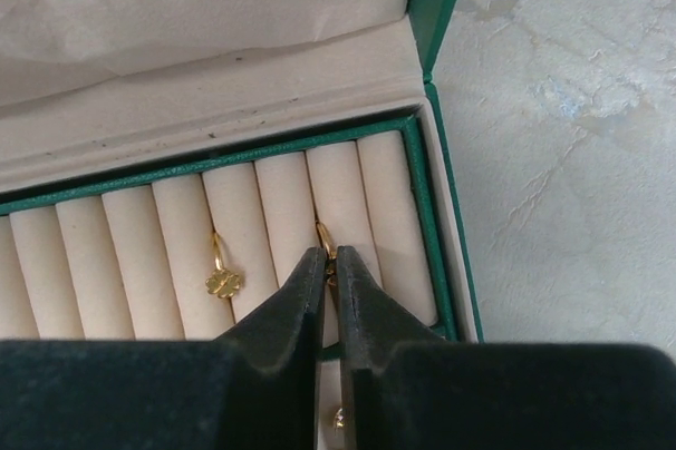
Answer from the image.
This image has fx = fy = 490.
[request] is the gold stud at (225, 282) on the gripper's right side
Format: JSON
[reply] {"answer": false}
